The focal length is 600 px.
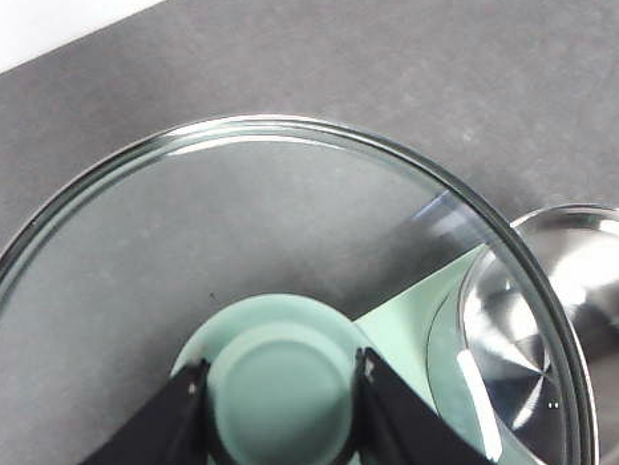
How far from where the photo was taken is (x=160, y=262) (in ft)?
1.563

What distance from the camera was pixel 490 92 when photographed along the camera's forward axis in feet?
1.824

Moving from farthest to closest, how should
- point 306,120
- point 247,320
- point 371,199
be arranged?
point 371,199 > point 306,120 > point 247,320

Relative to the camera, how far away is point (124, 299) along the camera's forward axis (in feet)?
1.523

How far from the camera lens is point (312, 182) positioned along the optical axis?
20.13 inches

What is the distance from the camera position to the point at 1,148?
0.517 m

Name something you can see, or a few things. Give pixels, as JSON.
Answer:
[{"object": "steel-rimmed glass lid", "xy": [113, 282]}, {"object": "uncovered mint-green steamer pot", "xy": [591, 347]}]

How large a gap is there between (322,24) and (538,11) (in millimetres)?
211

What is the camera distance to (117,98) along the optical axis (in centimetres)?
54.2

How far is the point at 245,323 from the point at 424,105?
0.468m

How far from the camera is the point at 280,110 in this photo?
541 millimetres

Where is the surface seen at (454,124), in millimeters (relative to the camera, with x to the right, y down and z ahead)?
(129, -96, 541)

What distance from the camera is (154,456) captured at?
0.083 metres

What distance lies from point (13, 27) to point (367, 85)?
0.315 m

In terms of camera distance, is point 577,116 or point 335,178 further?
point 577,116

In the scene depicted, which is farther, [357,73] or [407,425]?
[357,73]

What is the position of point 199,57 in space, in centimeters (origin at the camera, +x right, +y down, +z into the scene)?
(-10.4, -16.5, 56.5)

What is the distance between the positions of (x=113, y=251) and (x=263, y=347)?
40.1cm
